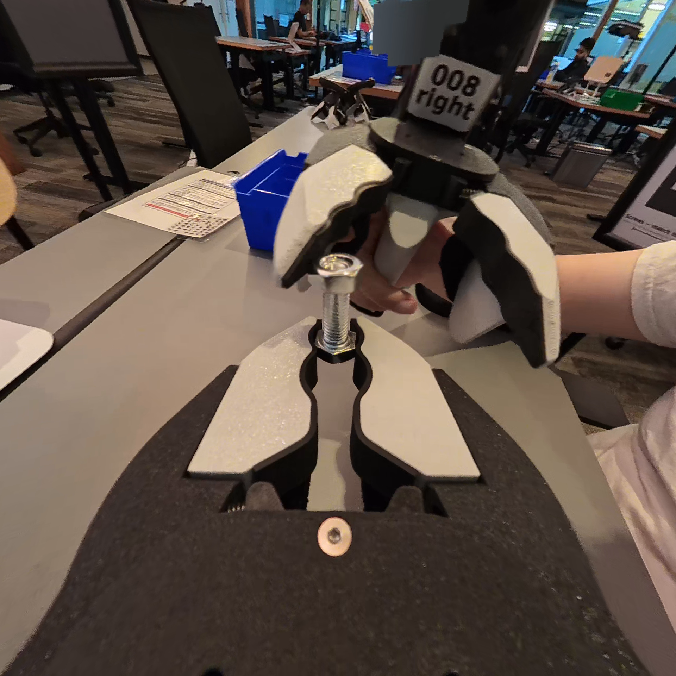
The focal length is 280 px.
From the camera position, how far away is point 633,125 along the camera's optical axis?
332.0cm

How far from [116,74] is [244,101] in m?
4.615

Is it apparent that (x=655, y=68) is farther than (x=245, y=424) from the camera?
Yes

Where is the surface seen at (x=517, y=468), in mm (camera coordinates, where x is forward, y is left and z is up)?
(66, -42, -30)

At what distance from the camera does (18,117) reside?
285.1 centimetres

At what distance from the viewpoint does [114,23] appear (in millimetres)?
618

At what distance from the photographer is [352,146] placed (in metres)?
0.134

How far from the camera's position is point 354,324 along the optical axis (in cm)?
12.0

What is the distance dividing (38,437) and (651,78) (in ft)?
24.152

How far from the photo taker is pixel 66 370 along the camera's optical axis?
288 millimetres

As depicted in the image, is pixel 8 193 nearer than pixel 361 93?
Yes

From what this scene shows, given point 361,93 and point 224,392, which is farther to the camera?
point 361,93

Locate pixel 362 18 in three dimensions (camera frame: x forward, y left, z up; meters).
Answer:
(4.802, -0.420, 5.416)

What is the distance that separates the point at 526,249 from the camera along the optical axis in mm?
110

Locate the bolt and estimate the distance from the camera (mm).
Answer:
[336,292], 93 mm

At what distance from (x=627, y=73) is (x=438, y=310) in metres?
7.028

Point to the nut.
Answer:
[334, 344]

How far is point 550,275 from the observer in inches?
4.02

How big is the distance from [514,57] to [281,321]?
1.010 feet
